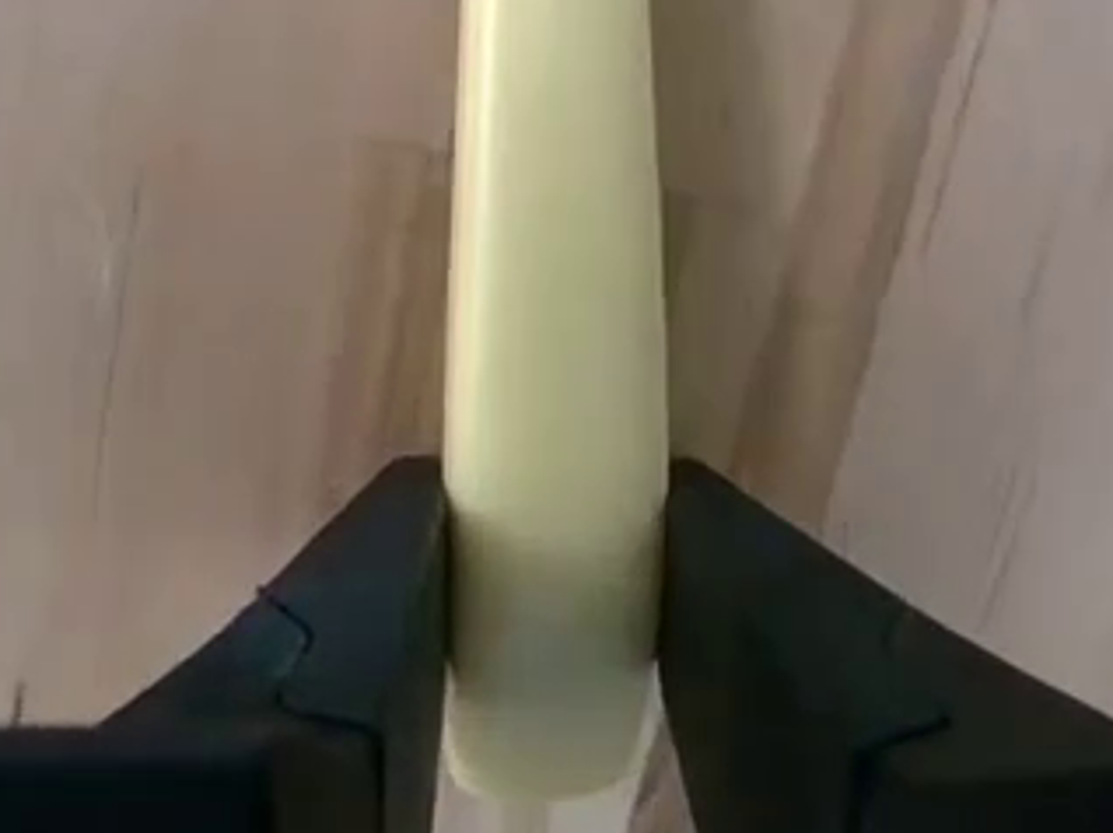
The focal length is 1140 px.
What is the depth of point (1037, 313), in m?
0.10
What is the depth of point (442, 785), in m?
0.11
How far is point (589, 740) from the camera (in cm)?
9.5
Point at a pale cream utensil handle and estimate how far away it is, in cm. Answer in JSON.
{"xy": [551, 281], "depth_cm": 8.8}
